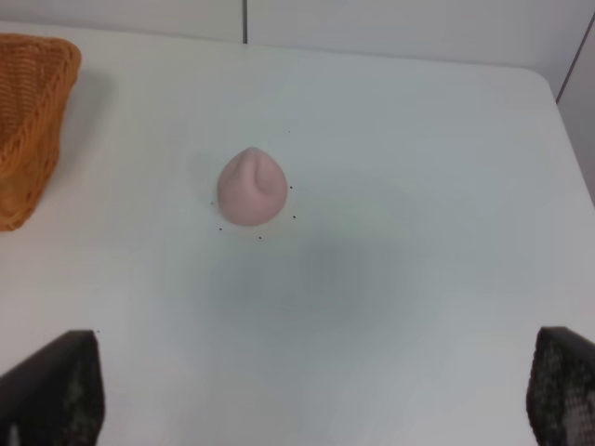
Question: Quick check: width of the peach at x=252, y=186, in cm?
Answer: 6.7cm

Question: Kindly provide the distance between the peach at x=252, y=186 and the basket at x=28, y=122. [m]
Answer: 0.184m

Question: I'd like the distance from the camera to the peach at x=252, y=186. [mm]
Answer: 474mm

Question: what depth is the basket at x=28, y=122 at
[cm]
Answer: 45.0cm

